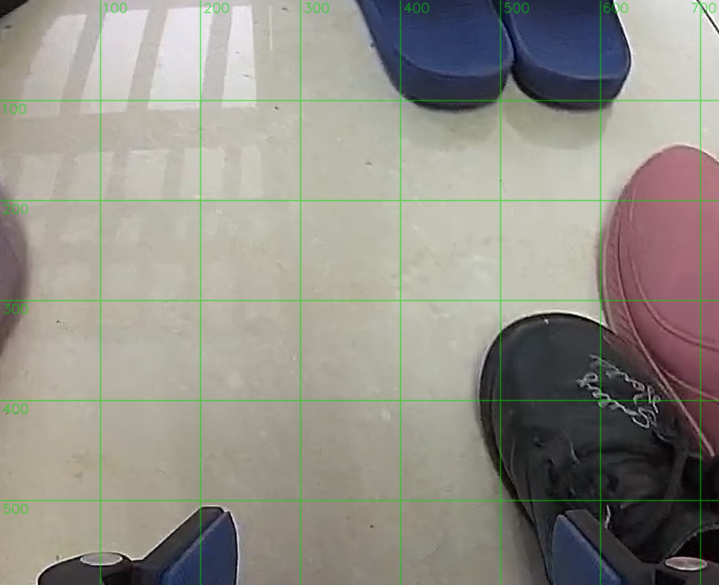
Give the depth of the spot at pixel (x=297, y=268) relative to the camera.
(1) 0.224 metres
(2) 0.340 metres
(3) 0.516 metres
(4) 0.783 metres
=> 2
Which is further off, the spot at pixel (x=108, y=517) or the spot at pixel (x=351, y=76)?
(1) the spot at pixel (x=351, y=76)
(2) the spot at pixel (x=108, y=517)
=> 1
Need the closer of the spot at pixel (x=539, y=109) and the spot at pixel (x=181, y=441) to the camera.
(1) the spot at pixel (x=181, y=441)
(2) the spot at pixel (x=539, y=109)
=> 1
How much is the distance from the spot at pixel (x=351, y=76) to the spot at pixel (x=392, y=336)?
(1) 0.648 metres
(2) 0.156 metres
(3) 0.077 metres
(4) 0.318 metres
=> 2
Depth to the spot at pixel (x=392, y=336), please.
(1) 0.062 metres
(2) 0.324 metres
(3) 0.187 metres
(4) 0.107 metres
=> 2
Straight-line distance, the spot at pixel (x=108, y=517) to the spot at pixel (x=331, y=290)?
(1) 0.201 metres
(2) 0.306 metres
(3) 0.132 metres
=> 3
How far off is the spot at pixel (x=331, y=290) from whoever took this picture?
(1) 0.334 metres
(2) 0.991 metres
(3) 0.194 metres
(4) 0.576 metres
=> 1
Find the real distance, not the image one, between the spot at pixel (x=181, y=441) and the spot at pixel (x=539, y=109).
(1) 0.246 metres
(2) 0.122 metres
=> 1
